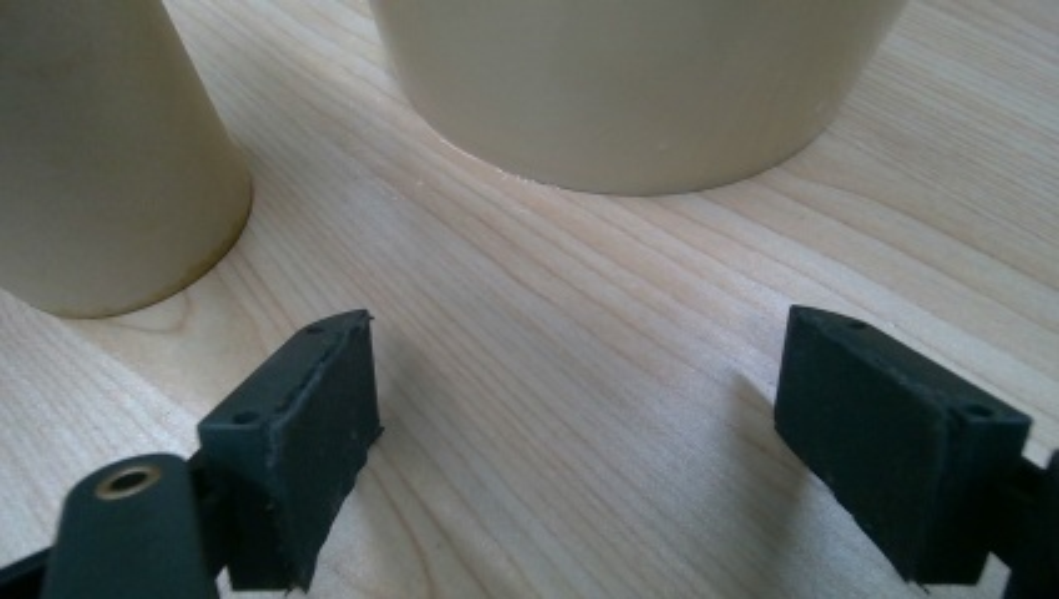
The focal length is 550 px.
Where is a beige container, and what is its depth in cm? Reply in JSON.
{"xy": [638, 86], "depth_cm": 10.3}
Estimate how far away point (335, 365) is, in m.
0.073
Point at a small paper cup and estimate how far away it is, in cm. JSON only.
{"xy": [101, 150], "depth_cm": 8.8}
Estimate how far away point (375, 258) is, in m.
0.122
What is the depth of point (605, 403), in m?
0.105
